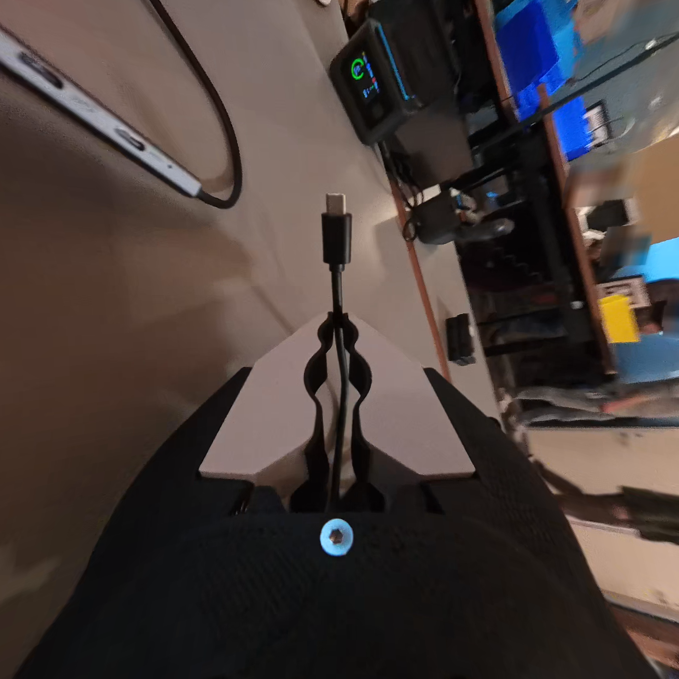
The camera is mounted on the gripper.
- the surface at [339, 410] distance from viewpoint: 19 cm.
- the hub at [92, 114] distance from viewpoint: 8 cm.
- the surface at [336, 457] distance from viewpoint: 18 cm.
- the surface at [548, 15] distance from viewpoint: 132 cm.
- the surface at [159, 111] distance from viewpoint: 14 cm.
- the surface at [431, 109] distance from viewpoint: 37 cm.
